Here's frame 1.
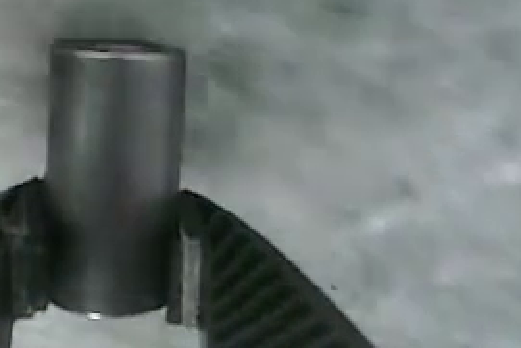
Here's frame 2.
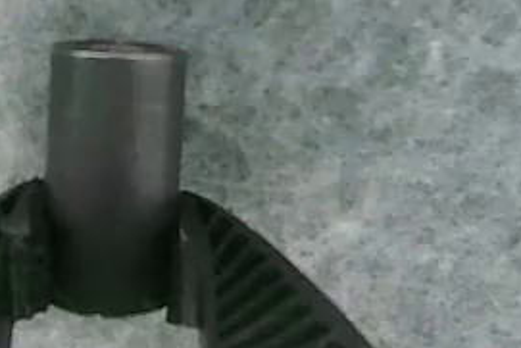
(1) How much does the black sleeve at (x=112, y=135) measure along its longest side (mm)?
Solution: around 37 mm
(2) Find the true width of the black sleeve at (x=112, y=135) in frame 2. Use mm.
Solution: around 18 mm
